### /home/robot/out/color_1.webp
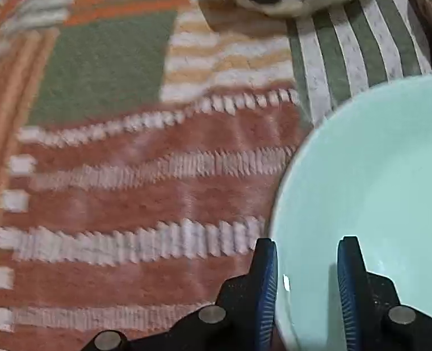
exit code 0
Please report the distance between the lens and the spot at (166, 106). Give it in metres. Roughly 0.205 m.
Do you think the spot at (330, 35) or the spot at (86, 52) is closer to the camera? The spot at (330, 35).
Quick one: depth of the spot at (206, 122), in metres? Roughly 0.193 m.
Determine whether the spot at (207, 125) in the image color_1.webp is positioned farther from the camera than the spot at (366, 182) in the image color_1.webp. Yes.
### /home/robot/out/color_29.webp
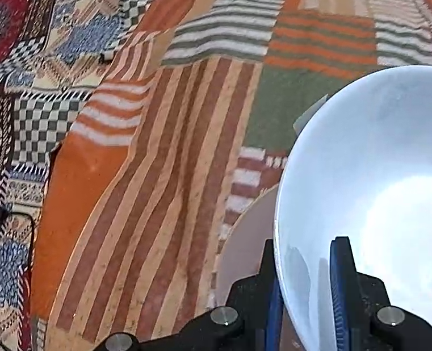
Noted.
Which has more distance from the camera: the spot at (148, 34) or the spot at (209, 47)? The spot at (148, 34).
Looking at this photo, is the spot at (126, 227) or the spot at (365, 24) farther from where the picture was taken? The spot at (365, 24).
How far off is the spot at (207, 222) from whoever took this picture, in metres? Roughly 0.255 m.
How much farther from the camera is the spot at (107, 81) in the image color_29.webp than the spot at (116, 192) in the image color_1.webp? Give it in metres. 0.214 m.
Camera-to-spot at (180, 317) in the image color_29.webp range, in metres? Roughly 0.220 m.
